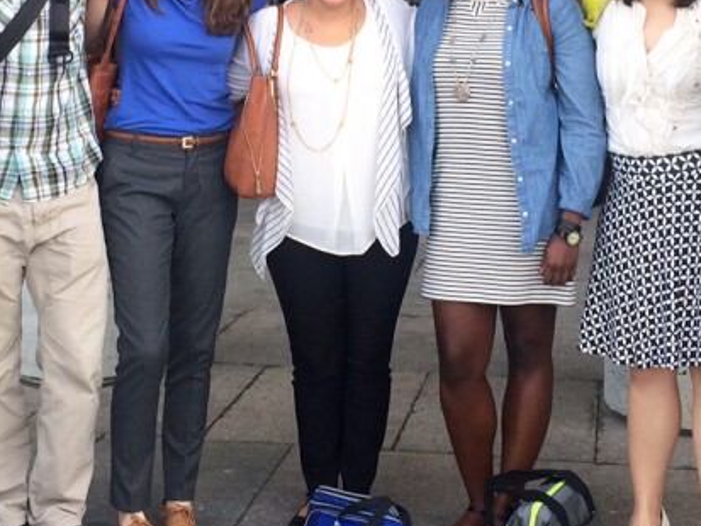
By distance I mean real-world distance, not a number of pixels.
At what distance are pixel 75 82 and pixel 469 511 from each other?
168 centimetres

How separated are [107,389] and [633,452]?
2847 millimetres

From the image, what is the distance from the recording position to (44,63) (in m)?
4.14

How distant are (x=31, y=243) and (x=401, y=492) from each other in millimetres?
1586

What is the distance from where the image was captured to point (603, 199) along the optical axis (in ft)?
14.4

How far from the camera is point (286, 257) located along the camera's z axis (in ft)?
14.7

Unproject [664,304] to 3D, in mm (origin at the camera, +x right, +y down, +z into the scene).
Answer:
(839, 111, 4173)

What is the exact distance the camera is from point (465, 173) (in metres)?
4.33

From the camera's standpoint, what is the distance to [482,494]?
4.59 m

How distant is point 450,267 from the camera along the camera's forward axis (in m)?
4.38

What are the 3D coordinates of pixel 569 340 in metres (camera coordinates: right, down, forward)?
(1.03, 0.36, 7.34)

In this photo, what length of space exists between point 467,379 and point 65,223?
1.24 metres

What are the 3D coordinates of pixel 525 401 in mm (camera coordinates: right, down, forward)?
(506, 400, 4525)

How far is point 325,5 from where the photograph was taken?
4377 mm

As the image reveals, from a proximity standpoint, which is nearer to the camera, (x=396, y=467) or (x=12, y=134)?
(x=12, y=134)

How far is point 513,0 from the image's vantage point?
429cm

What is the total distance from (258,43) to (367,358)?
0.96 meters

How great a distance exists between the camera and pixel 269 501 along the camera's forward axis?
5038 mm

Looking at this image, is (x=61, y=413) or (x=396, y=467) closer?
(x=61, y=413)

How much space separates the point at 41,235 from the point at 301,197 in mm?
729
